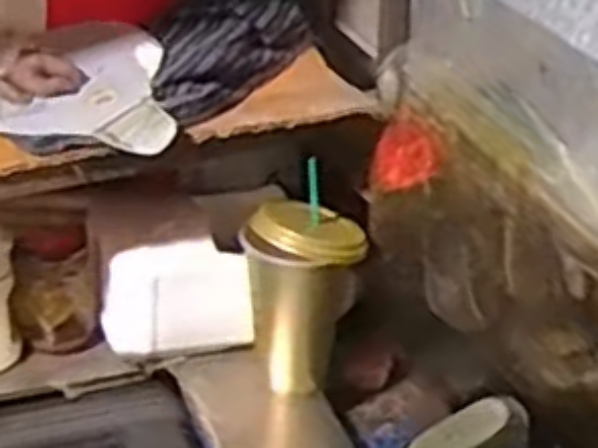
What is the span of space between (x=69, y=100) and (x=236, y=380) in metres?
0.326

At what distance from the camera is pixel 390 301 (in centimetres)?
117.6

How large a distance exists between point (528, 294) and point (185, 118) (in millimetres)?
354

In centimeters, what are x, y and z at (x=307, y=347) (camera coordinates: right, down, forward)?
(0.8, 12.4, 115.4)

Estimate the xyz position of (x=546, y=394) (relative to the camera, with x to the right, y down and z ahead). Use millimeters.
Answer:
(226, 155, 1058)

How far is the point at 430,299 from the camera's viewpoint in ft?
3.653

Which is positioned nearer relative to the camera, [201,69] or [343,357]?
[201,69]

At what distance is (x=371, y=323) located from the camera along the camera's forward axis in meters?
1.189

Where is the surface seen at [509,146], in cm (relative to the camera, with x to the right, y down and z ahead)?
(17.1, -6.2, 93.7)

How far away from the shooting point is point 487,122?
99.8 cm

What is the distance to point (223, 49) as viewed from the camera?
3.645ft

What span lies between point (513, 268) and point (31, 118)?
459 mm

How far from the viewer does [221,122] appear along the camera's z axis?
1046 mm

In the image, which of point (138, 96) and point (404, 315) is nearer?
point (138, 96)

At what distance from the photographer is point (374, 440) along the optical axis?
1.178 m

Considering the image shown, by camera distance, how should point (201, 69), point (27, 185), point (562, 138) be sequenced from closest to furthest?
point (562, 138) < point (27, 185) < point (201, 69)

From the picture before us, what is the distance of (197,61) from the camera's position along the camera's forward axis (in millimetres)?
1084

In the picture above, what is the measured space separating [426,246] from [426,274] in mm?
28

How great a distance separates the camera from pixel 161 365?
1.164 meters

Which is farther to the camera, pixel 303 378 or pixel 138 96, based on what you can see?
pixel 303 378

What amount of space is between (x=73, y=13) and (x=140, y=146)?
1.038 feet

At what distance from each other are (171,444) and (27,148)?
312mm

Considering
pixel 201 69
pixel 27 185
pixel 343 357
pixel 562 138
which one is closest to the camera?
pixel 562 138
